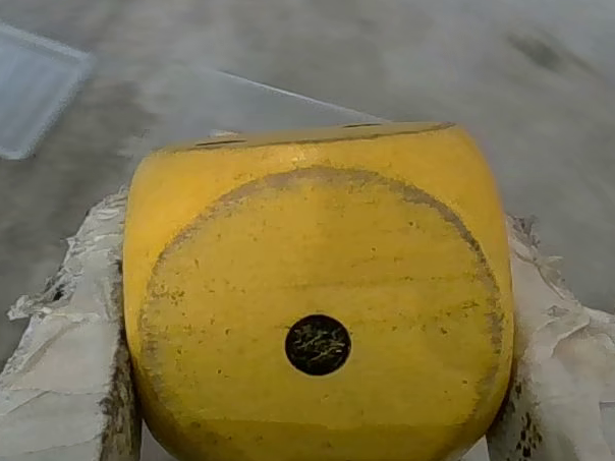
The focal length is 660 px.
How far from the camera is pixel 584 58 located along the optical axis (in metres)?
0.888

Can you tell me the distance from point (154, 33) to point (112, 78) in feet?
0.304

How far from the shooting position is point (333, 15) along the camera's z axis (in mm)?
919

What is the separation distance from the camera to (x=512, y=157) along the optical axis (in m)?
0.819

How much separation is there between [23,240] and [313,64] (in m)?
0.432

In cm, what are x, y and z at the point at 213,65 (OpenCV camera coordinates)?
(-12.8, -21.9, 87.8)

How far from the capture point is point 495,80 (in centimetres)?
87.0

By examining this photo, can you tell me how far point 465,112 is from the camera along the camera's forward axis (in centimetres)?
84.8

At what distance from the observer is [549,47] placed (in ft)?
2.942

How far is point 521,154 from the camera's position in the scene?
2.694 feet

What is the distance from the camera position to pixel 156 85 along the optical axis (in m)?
0.863

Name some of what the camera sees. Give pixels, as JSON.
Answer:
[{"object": "yellow die", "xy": [320, 311]}]

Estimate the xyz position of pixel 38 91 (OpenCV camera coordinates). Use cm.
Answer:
(-36.2, -18.7, 85.7)

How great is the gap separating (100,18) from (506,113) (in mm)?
565
